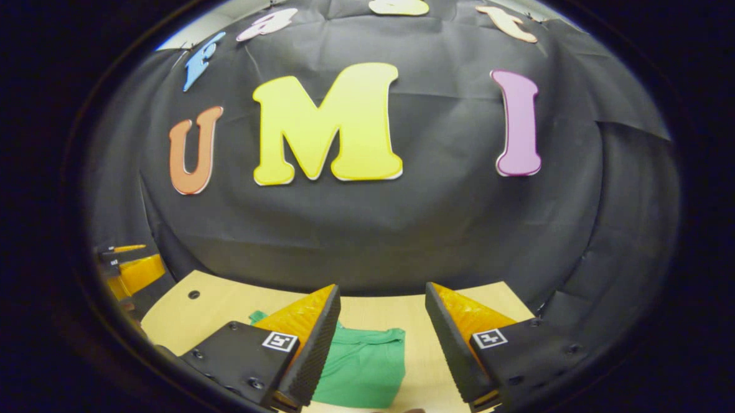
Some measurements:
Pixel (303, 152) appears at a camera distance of 40 cm.
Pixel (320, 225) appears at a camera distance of 44 cm.
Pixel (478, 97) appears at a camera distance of 35 cm.
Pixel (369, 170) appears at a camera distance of 40 cm.
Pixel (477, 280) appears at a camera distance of 49 cm.
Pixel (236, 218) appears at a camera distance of 45 cm.
